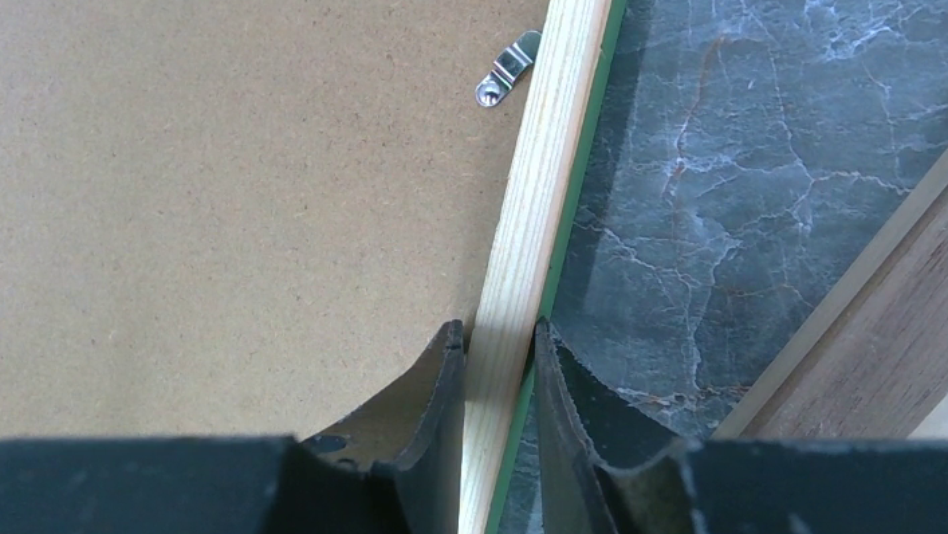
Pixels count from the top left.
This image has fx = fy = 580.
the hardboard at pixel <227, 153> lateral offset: left: 3.4 inches
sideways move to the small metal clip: right: 0.2 inches
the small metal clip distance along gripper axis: 2.3 inches
